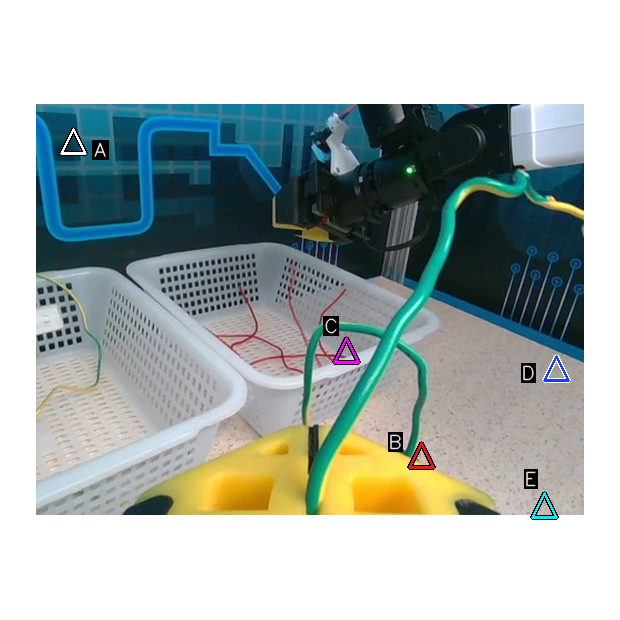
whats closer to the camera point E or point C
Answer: Point E.
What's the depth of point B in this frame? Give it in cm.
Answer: 45 cm.
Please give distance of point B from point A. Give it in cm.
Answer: 52 cm.
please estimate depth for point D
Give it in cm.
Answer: 65 cm.
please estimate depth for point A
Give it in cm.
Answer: 49 cm.
